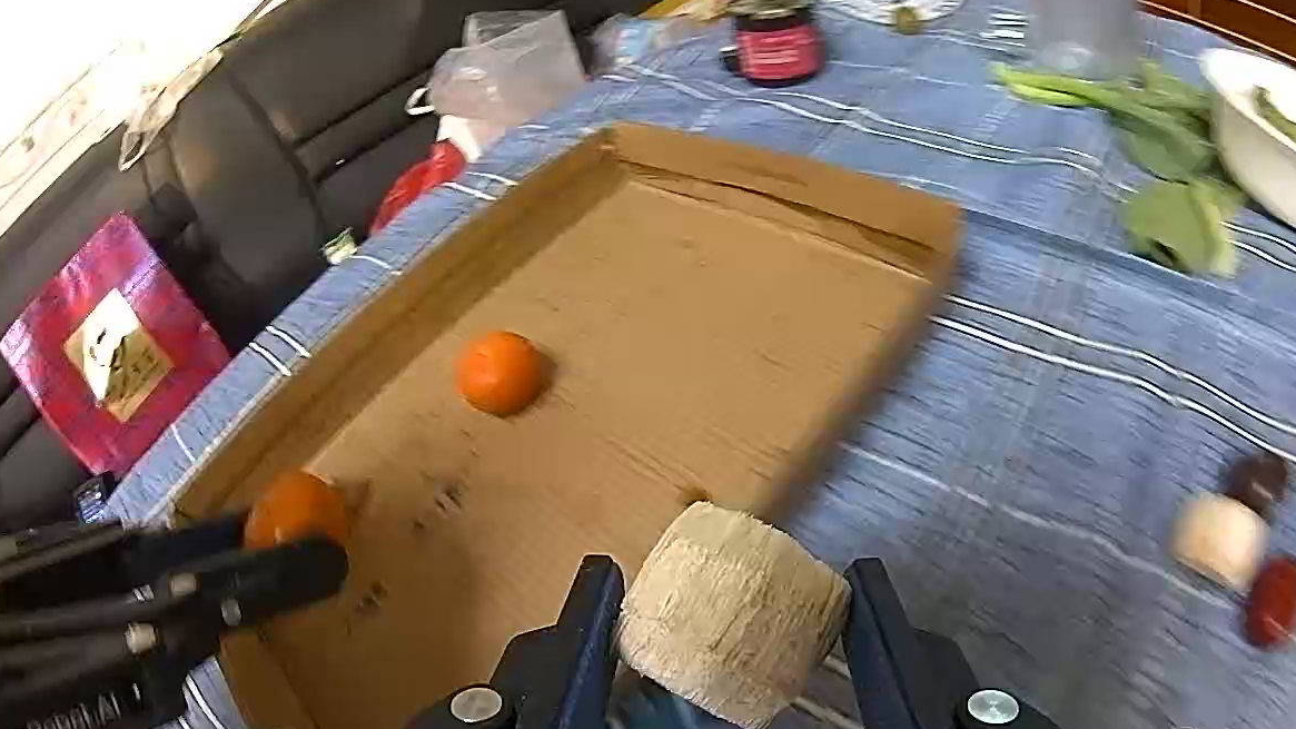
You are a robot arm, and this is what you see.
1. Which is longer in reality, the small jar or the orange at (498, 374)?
small jar
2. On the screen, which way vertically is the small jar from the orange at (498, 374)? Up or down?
up
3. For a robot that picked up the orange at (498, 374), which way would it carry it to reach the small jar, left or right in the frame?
right
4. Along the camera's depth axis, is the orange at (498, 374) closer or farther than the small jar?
closer
